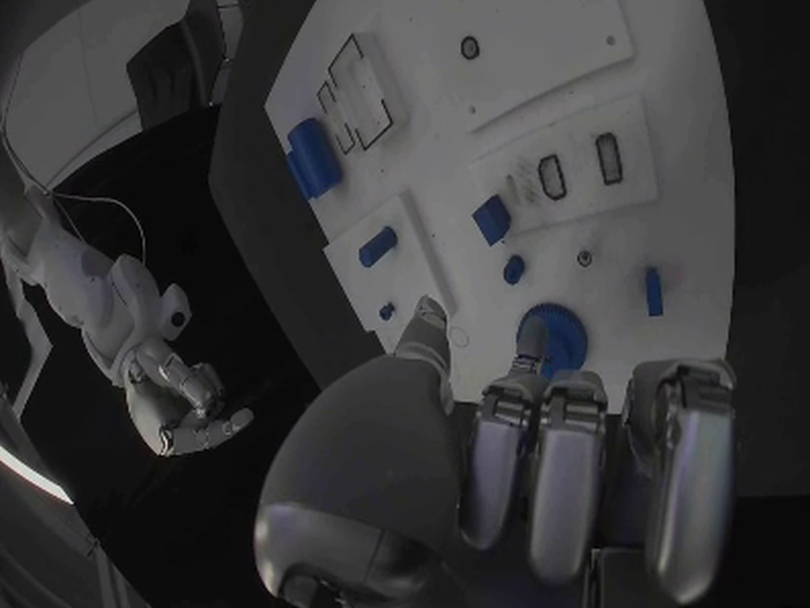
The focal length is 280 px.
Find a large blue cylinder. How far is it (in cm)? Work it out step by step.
Pixel: (309, 160)
Edges: (298, 125), (326, 191)
Size in pixels = sqrt((326 - 298)^2 + (191 - 125)^2) = 72 px
Physical size ≈ 6.1 cm
Depth = focal length * physical size / size in pixels = 280 * 6.1 / 72 = 23.7 cm
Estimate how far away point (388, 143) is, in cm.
21.1
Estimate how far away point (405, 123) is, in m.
0.193
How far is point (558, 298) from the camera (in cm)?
21.1
